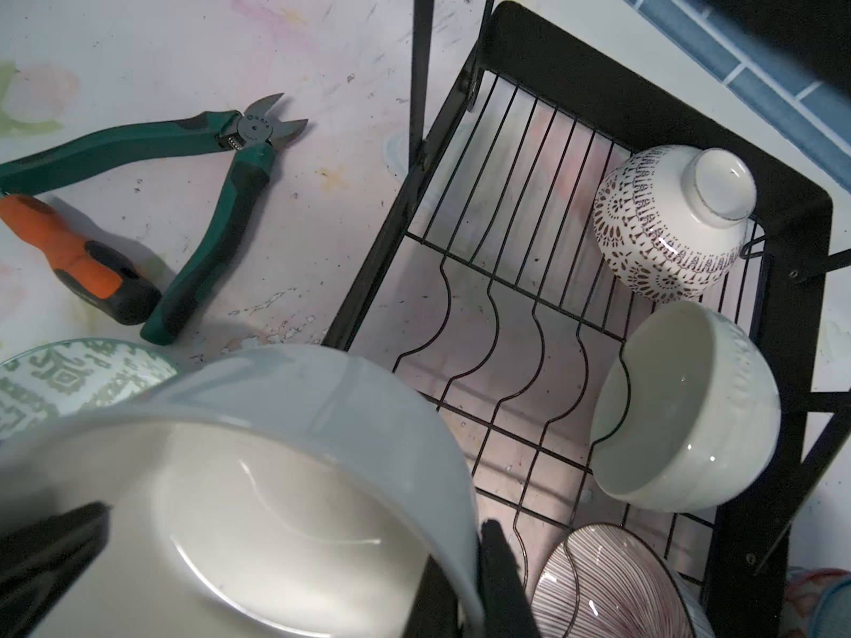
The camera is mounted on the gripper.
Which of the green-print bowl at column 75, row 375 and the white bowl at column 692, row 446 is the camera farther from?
The green-print bowl
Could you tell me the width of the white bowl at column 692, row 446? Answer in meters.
About 0.106 meters
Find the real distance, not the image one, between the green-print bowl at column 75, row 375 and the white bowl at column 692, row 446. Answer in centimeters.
About 29.9 centimeters
